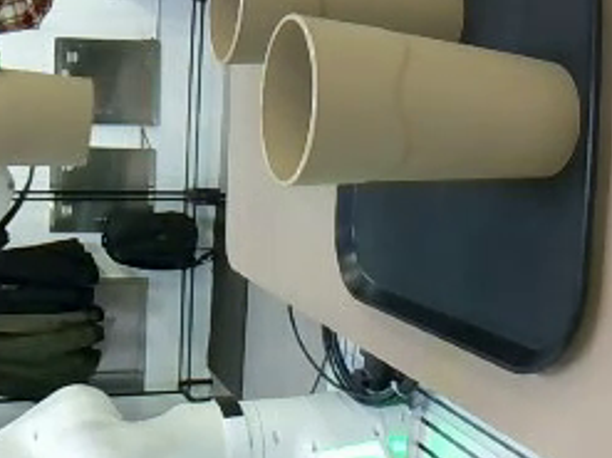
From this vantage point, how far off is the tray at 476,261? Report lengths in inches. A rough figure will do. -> 22 inches.
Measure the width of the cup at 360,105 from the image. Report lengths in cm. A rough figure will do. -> 7 centimetres.
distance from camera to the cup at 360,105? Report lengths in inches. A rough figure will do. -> 16 inches.
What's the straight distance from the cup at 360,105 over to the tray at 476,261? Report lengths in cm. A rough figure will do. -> 20 centimetres.
